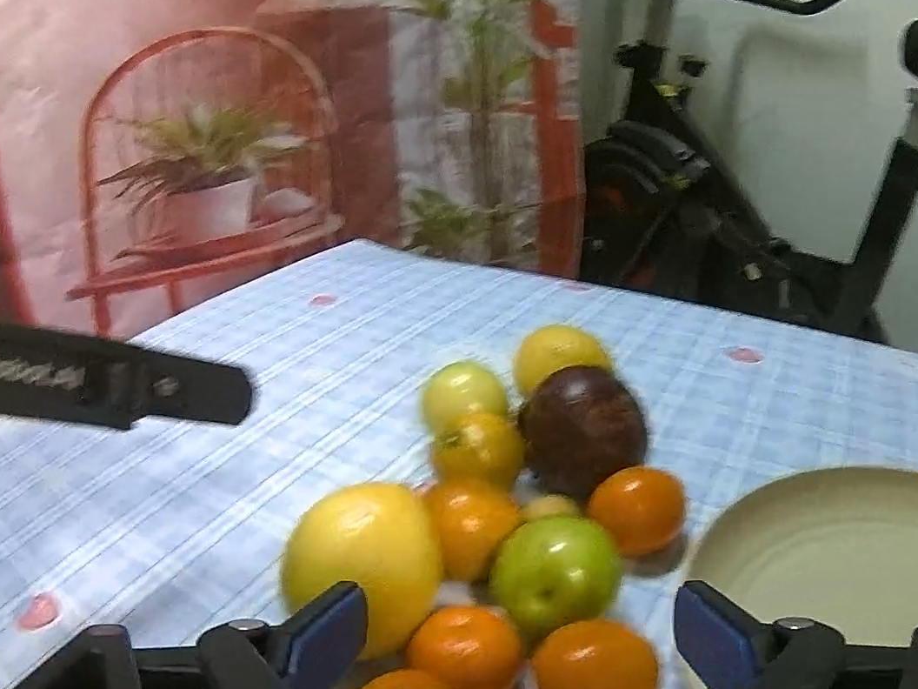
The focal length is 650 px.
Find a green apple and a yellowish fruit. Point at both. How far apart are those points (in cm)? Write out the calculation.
Green apple: at (557, 570), depth: about 21.2 cm
Yellowish fruit: at (369, 534), depth: about 20.4 cm
Gap in the image plane: about 6.2 cm
Depth gap = 21.2 - 20.4 = 0.8 cm
Distance = sqrt(gap in the image plane^2 + depth gap^2) = sqrt(6.2^2 + 0.8^2) = 6.3 cm
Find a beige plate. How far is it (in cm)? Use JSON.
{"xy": [867, 550], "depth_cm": 25.2}
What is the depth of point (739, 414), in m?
0.370
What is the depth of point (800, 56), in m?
1.116
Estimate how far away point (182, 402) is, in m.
0.153
